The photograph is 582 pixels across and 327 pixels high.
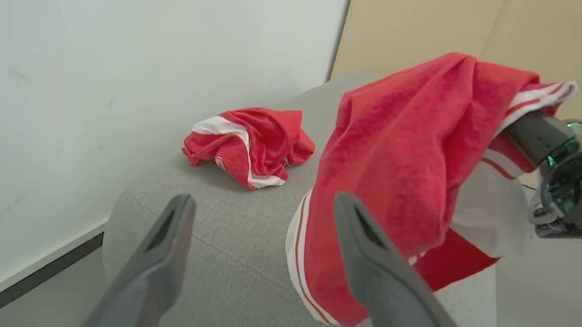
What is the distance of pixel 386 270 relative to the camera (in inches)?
3.09

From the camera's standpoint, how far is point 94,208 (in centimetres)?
74.0

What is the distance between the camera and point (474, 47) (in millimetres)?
1486

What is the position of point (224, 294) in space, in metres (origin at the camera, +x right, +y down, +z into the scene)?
(-0.083, 0.164, 0.419)

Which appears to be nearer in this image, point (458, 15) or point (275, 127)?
point (275, 127)

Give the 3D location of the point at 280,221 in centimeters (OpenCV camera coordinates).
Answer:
(-1.4, 7.9, 46.5)

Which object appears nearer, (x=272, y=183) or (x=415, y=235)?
(x=415, y=235)

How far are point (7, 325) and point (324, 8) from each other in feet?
4.733

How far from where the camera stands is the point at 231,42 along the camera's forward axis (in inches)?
38.06

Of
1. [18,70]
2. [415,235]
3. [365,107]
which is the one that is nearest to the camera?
[415,235]

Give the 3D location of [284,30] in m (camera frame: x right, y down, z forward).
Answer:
(-0.022, -0.463, 1.220)

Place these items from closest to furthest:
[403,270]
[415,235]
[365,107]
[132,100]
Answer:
1. [403,270]
2. [415,235]
3. [365,107]
4. [132,100]

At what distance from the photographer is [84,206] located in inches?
28.05

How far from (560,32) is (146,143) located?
1.518 meters

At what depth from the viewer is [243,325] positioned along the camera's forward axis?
16.21 inches

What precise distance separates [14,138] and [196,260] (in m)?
0.387

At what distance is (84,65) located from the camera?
0.596 metres

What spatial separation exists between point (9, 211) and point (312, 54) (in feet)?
4.095

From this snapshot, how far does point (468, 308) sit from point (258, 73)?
0.930 m

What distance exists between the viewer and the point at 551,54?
1396 mm

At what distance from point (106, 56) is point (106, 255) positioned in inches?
14.73

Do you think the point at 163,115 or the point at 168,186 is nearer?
the point at 168,186

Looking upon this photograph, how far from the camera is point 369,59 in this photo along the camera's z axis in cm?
166.5
